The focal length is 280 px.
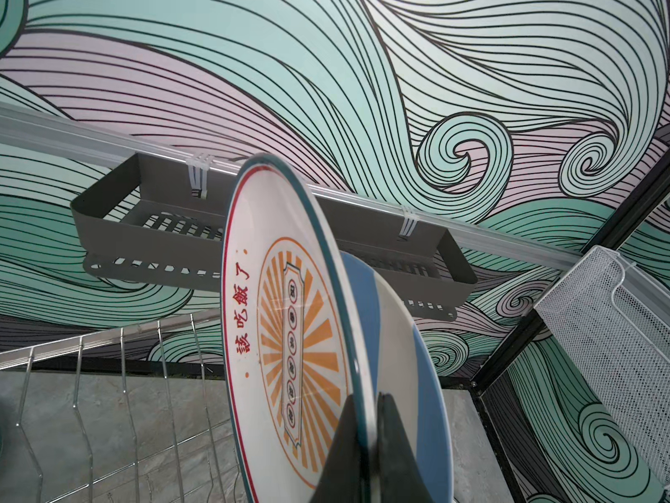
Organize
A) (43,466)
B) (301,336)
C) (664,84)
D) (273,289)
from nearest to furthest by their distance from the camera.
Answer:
(301,336)
(273,289)
(664,84)
(43,466)

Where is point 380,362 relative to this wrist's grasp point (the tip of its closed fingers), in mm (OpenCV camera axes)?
(15, 9, 62)

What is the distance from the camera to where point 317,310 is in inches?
5.50

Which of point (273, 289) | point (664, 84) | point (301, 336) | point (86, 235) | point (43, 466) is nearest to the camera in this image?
point (301, 336)

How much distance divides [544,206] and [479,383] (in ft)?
1.541

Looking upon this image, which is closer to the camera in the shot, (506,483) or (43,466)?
(43,466)

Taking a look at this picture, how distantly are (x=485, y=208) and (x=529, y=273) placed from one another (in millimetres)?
199

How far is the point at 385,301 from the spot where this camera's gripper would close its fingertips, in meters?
0.069

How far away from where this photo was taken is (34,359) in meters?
0.226

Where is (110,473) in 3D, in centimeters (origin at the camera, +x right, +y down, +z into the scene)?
(-30.7, 28.8, 43.7)

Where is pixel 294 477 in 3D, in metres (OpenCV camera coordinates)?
(-0.023, 0.125, 0.173)

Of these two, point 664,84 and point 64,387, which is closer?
point 664,84

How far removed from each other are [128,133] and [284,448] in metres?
0.366

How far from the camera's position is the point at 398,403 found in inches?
5.67

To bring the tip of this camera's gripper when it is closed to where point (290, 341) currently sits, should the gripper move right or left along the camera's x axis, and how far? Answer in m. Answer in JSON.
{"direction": "left", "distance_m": 0.035}

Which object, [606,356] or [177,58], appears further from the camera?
[606,356]

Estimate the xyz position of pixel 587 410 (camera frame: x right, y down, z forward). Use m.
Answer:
(0.460, 0.273, 0.466)

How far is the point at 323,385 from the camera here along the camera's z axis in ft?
0.449

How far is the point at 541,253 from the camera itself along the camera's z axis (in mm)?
452

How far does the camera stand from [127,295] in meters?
0.506

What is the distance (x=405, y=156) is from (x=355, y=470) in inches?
14.70

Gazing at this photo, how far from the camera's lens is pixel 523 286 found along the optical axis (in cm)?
54.3

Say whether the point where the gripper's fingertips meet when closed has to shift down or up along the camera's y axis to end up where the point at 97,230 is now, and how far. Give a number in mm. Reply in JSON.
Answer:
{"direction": "up", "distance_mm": 65}

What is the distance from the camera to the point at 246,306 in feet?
0.658

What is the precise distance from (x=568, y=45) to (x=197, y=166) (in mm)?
464

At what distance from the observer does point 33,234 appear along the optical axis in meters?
0.435

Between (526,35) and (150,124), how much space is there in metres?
0.450
